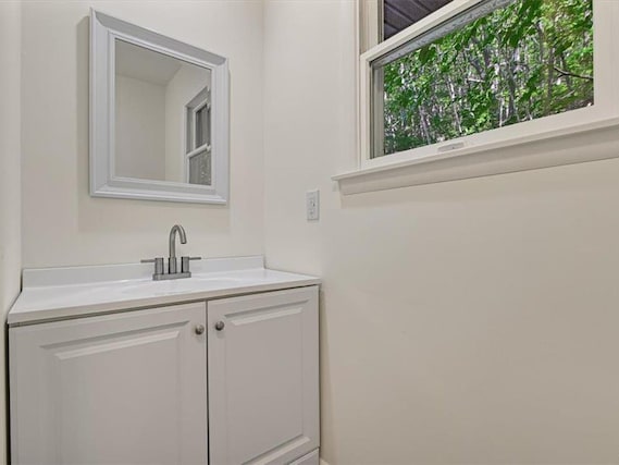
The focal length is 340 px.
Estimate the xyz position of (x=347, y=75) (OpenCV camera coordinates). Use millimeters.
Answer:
(149, -608, 1303)

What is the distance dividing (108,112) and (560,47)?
1551mm

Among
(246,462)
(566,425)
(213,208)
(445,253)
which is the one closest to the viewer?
(566,425)

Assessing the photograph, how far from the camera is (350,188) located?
4.23 ft

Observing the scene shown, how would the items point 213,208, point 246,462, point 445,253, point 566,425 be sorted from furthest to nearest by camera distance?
point 213,208
point 246,462
point 445,253
point 566,425

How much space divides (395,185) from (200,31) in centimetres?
126

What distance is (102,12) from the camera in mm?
1364

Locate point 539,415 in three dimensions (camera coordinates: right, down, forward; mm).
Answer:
(560, 446, 812)

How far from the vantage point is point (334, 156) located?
4.53 feet

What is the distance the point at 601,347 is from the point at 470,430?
0.43 metres

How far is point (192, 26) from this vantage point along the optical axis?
5.27 ft

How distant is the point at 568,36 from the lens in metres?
0.81

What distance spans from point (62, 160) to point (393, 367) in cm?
145

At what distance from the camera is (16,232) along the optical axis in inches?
43.8

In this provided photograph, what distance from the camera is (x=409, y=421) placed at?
1.10m

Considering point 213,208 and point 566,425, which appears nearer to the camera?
point 566,425

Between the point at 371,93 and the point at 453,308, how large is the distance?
0.84m

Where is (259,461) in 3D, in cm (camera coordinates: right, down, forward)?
(-18, 83, 122)

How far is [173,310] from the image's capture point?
3.41 feet

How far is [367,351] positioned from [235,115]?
1.30m

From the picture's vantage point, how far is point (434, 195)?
102cm

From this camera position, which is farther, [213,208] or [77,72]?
[213,208]
